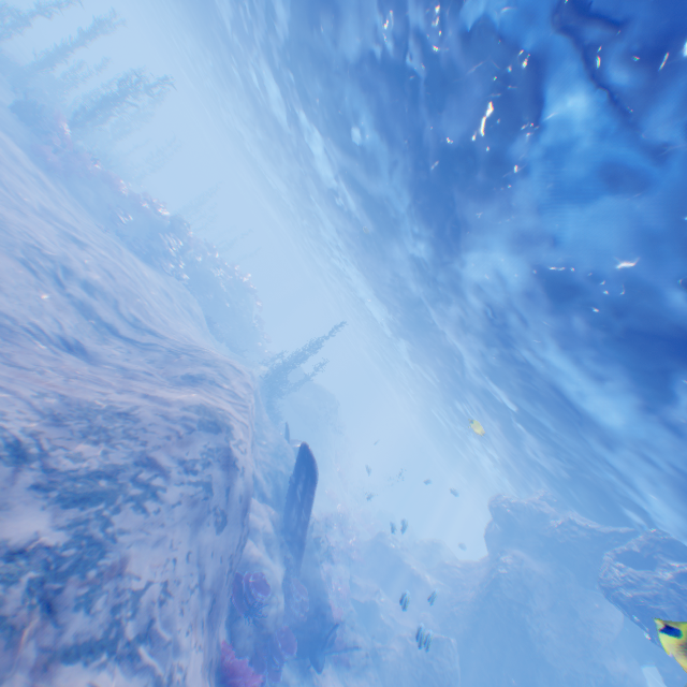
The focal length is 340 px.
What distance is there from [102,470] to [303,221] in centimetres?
3476

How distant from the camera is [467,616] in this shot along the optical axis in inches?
702

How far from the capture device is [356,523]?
2994 cm

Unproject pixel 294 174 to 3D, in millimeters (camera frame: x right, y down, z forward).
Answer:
(-3950, -13674, 27781)

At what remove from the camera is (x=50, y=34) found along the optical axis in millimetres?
57688

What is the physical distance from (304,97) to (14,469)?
61.3ft

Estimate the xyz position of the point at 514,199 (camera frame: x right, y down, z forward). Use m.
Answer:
(4.59, -3.87, 9.22)

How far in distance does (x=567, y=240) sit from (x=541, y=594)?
17.0m

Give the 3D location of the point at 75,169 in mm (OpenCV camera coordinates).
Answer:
(-14692, -9569, 18844)

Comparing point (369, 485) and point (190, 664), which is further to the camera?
point (369, 485)

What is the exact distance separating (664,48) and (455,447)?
40.0m

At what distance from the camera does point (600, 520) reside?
17203 millimetres

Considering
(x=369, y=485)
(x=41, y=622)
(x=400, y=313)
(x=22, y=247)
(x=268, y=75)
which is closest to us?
(x=41, y=622)

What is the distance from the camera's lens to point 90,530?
15.9 feet

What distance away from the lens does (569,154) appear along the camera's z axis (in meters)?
7.17

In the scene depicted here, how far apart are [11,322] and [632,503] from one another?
21.2 metres

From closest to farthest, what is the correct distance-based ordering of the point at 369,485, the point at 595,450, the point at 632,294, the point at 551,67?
the point at 551,67, the point at 632,294, the point at 595,450, the point at 369,485

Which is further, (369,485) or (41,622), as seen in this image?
(369,485)

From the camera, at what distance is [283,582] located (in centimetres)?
1206

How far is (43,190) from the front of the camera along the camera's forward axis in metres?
15.3

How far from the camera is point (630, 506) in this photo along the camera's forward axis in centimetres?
1381

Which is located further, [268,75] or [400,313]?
[400,313]

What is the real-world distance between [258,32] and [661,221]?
19.7 meters
